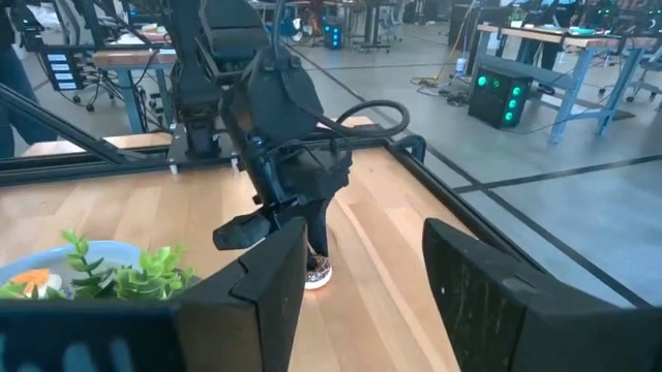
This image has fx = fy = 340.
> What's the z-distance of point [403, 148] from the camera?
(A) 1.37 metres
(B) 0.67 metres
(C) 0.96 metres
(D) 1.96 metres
(B) 0.67 metres
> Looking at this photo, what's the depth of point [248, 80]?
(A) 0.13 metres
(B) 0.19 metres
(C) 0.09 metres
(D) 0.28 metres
(D) 0.28 metres
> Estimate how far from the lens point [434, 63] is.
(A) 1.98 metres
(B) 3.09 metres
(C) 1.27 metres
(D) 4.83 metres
(D) 4.83 metres
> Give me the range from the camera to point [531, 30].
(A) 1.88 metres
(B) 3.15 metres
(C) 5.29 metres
(B) 3.15 metres
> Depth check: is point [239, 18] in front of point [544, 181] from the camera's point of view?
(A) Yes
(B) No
(A) Yes
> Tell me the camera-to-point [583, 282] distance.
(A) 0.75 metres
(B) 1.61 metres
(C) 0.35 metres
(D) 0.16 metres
(B) 1.61 metres
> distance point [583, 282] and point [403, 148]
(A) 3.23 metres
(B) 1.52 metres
(B) 1.52 metres
